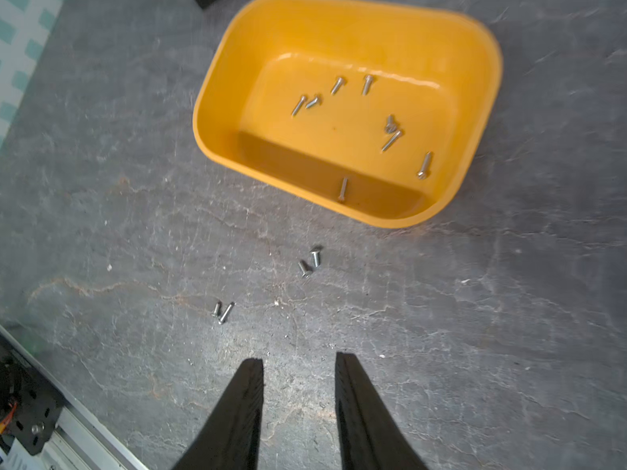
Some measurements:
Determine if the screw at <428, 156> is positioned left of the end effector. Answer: No
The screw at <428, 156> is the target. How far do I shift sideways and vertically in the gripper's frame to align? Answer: Right 119 mm; up 30 mm
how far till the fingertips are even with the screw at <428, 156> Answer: 190 mm
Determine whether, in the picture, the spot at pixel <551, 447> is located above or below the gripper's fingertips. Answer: Below
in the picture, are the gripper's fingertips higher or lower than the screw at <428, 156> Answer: Lower
